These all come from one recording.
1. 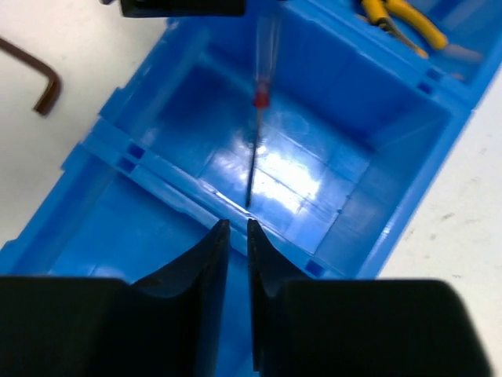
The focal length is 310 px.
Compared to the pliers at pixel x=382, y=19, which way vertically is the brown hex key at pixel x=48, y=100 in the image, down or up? down
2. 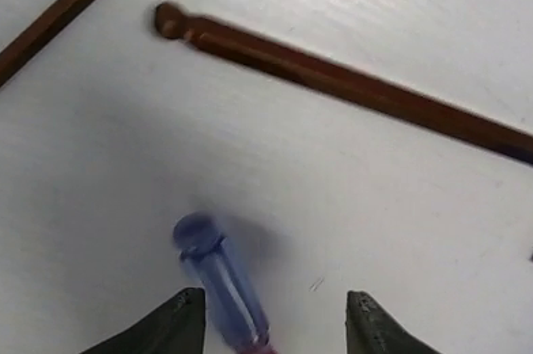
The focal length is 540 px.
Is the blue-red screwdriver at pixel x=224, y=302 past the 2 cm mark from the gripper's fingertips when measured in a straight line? yes
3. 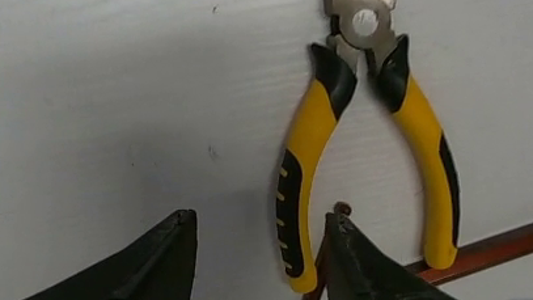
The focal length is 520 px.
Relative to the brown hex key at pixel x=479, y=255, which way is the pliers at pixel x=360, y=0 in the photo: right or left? left
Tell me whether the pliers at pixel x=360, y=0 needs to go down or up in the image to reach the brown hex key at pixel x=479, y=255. down
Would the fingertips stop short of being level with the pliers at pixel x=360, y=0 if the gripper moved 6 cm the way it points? yes
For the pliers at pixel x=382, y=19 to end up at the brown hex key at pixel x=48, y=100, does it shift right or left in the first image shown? left
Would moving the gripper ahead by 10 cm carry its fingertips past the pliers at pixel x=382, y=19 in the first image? no
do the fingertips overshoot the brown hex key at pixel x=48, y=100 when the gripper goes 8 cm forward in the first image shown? no
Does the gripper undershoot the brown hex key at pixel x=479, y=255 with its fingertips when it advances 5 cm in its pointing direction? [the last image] no
